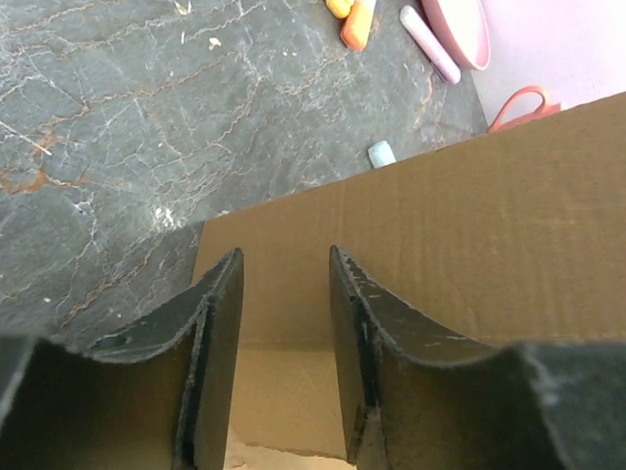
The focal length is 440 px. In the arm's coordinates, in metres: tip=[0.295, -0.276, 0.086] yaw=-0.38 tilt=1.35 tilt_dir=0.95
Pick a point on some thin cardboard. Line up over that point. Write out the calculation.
Thin cardboard: at (504, 232)
Where the gripper would land: (167, 287)
Offset right in the picture: about 0.017 m
Offset up in the picture: about -0.002 m
Picture right, in the arm's axes = (cos(yaw), sin(yaw)) = (cos(-0.38), sin(-0.38)) = (0.929, -0.371)
Picture up, in the arm's axes = (-sin(yaw), cos(yaw)) = (0.371, 0.929)
Move = offset right * picture right + offset up * picture up = 0.017 * (0.929, -0.371) + (-0.002) * (0.371, 0.929) = (0.015, -0.008) m
Target = tip + move = (0.295, -0.276) + (0.015, -0.008) = (0.310, -0.284) m
Distance to move = sqrt(0.015^2 + (-0.008)^2) = 0.017 m
Lined up before moving (within 0.02 m)? 0.017 < 0.02, so yes
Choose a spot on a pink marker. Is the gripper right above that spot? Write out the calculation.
Pink marker: at (411, 20)
Where the gripper would land: (167, 287)
Offset right in the picture: about 0.251 m
Offset up in the picture: about 0.320 m
Picture right, in the arm's axes = (cos(yaw), sin(yaw)) = (cos(-0.38), sin(-0.38)) = (0.929, -0.371)
Picture up, in the arm's axes = (-sin(yaw), cos(yaw)) = (0.371, 0.929)
Move = offset right * picture right + offset up * picture up = 0.251 * (0.929, -0.371) + 0.320 * (0.371, 0.929) = (0.352, 0.204) m
Target = tip + move = (0.295, -0.276) + (0.352, 0.204) = (0.647, -0.072) m
Distance to move = sqrt(0.352^2 + 0.204^2) = 0.407 m
Lined up (within 0.02 m)? 0.407 >= 0.02, so no
